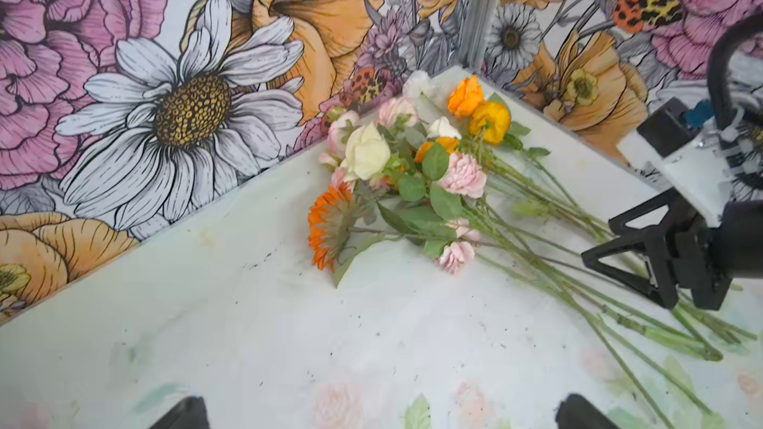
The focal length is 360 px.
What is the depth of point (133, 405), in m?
0.382
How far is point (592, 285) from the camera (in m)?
0.478
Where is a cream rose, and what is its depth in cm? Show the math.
Pixel: (366, 145)
Endpoints: (343, 165), (384, 140)
Span in the image = √((384 − 343)² + (165 − 140)²) = 48 px
Physical span ≈ 6.1 cm
Depth = focal length × physical span ÷ span in the image = 360 × 6.1 ÷ 48 = 45.8 cm
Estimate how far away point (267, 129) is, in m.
0.556
